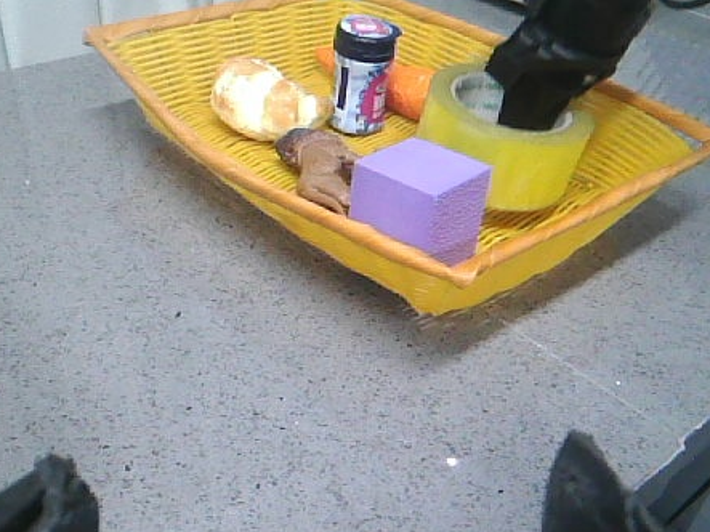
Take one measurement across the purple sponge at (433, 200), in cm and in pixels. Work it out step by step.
Physical span ≈ 8.3 cm
Opposite edges: (355, 168), (481, 220)
Span in the image = √((481 − 355)² + (220 − 168)²) = 136 px
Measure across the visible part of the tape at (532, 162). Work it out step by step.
Physical span ≈ 10.3 cm
Opposite edges: (424, 112), (570, 173)
Span in the image = √((570 − 424)² + (173 − 112)²) = 158 px
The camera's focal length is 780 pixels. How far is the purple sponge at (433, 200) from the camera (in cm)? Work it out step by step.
Depth = focal length × physical span ÷ span in the image = 780 × 8.3 ÷ 136 = 47.6 cm
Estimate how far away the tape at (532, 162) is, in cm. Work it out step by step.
Depth = focal length × physical span ÷ span in the image = 780 × 10.3 ÷ 158 = 50.8 cm
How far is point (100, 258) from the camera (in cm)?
49.8
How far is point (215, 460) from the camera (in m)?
0.378
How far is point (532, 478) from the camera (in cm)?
38.3
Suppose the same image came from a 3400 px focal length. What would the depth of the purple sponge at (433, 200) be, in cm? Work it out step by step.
Depth = focal length × physical span ÷ span in the image = 3400 × 8.3 ÷ 136 = 207.5 cm
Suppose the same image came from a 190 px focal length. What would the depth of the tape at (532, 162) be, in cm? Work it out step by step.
Depth = focal length × physical span ÷ span in the image = 190 × 10.3 ÷ 158 = 12.4 cm
